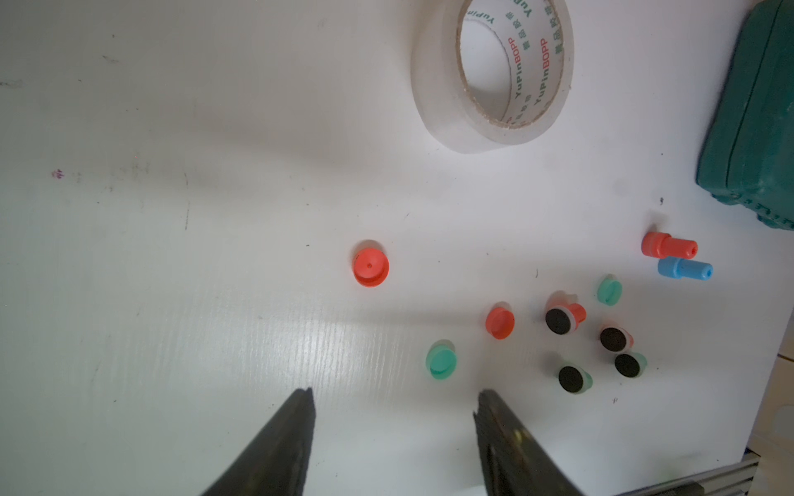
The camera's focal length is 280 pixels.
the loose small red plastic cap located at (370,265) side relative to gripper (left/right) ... left
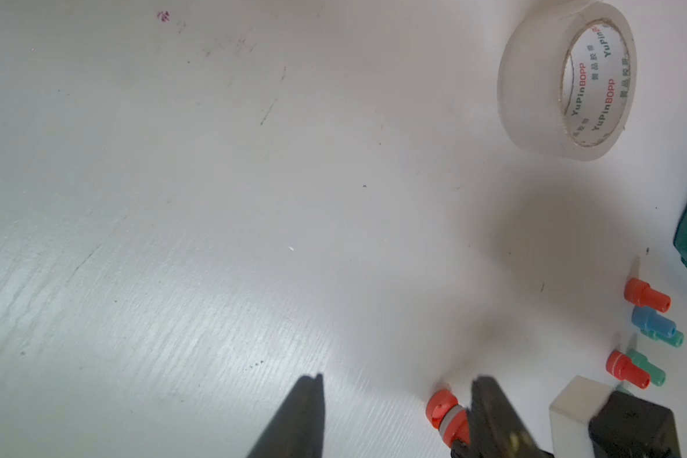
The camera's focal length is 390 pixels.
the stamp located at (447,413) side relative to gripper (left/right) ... right
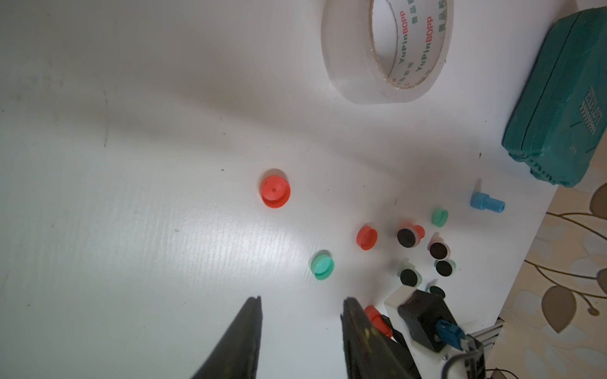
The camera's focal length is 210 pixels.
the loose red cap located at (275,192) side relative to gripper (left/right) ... left
